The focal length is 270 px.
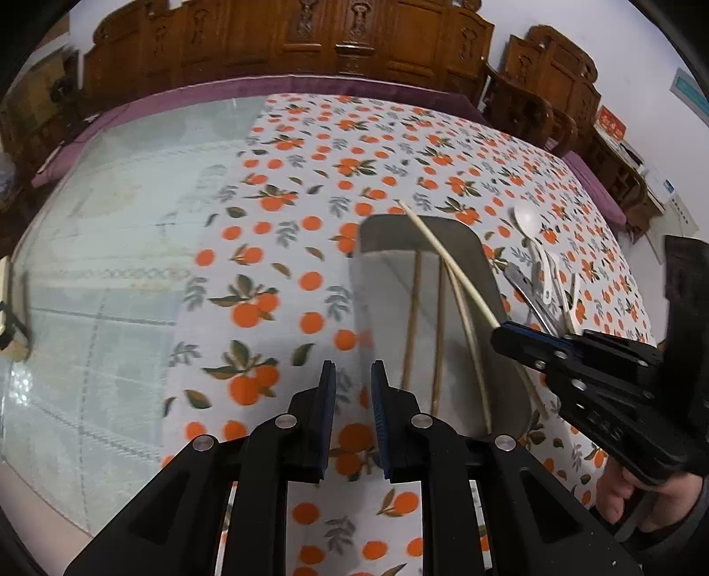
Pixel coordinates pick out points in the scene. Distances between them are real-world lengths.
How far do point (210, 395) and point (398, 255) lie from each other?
22.6 cm

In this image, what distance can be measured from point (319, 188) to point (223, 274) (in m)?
0.160

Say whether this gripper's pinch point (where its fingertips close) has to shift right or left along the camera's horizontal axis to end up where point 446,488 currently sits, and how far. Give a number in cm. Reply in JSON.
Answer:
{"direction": "right", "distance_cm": 2.2}

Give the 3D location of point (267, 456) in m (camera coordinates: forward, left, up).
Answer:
(0.061, 0.023, -0.041)

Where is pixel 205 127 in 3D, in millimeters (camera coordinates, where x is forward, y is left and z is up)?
(380, 279, 328)

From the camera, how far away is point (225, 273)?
0.812 ft

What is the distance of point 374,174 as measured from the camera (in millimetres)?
346

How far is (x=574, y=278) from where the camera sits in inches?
12.39

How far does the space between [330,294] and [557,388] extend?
0.660 feet

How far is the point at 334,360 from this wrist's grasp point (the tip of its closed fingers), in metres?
0.097

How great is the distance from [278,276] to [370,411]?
5.87 inches

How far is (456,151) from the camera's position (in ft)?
1.389

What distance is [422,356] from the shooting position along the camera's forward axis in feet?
0.772

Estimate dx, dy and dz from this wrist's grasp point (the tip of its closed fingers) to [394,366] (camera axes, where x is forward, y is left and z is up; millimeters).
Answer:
(97, -35, -21)

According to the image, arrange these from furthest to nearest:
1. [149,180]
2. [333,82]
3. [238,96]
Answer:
[333,82], [238,96], [149,180]

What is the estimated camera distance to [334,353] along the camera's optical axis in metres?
0.228

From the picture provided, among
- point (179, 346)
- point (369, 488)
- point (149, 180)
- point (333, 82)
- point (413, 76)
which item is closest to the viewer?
point (369, 488)

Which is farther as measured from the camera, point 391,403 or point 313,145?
point 313,145

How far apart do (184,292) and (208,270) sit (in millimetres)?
34

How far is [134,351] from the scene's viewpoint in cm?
20.0

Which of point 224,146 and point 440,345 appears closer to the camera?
point 440,345

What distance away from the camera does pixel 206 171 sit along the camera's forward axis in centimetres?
32.0

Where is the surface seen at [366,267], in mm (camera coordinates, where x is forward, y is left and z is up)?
(270, -13, 34)

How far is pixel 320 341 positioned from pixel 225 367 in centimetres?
8.5

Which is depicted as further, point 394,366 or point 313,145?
point 313,145

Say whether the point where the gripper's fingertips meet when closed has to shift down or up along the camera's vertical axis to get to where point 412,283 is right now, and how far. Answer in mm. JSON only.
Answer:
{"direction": "up", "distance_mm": 53}

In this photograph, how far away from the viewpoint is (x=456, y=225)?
0.247m
